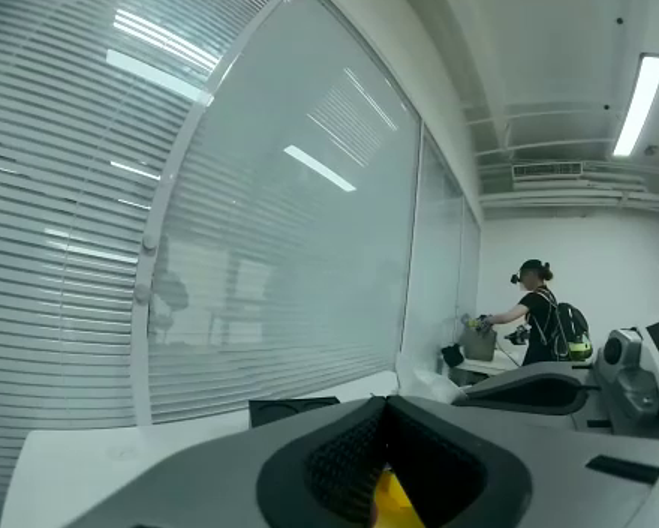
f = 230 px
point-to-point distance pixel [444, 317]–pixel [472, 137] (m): 2.4
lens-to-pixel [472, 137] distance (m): 2.3
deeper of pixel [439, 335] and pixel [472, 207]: pixel [472, 207]
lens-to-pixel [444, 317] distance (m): 1.6
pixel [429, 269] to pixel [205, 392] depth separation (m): 0.9
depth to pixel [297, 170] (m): 0.7
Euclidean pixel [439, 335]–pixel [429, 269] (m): 0.6
